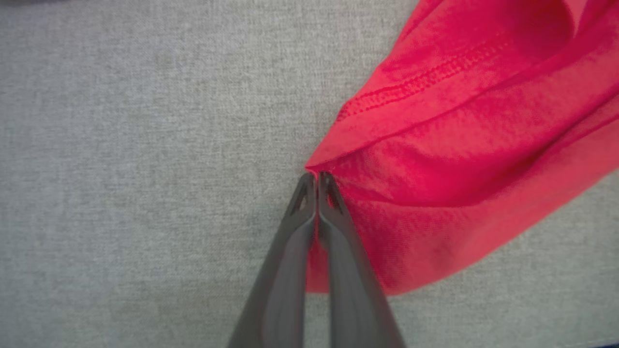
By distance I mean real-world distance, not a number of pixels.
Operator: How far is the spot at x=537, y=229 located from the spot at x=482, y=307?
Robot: ~0.042 m
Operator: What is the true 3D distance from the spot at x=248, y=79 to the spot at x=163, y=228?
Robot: ~0.074 m
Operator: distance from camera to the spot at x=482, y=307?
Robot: ~0.104 m
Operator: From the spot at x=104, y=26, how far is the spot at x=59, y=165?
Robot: ~0.067 m
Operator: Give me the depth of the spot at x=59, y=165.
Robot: ~0.102 m
